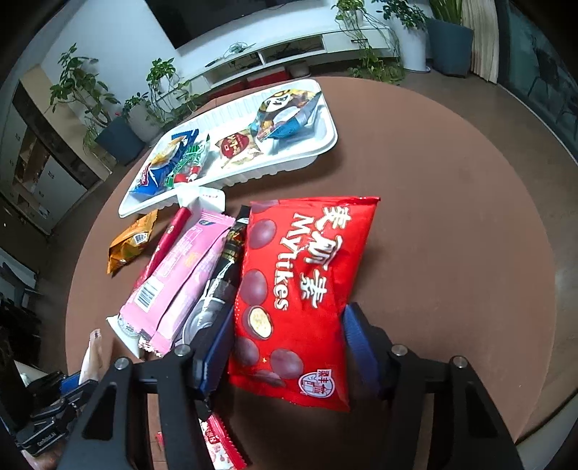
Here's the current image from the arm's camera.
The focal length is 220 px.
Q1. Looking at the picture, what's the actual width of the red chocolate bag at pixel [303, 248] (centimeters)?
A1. 5.3 cm

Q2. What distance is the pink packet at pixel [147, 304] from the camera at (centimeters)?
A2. 11.6 cm

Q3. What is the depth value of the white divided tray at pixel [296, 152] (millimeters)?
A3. 156 mm

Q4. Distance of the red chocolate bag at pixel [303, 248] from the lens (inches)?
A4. 4.0 in

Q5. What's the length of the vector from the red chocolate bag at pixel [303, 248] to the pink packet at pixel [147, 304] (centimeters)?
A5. 10.3 cm

